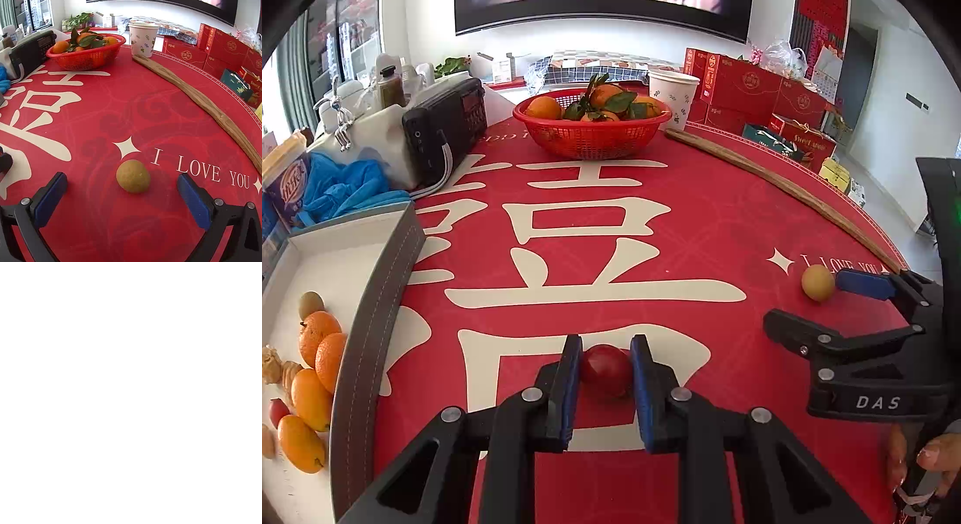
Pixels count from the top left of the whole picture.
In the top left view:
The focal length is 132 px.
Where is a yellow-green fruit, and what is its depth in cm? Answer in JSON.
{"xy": [133, 179], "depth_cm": 9.5}
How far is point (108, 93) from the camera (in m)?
0.186
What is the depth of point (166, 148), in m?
0.133
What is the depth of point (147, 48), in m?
0.252
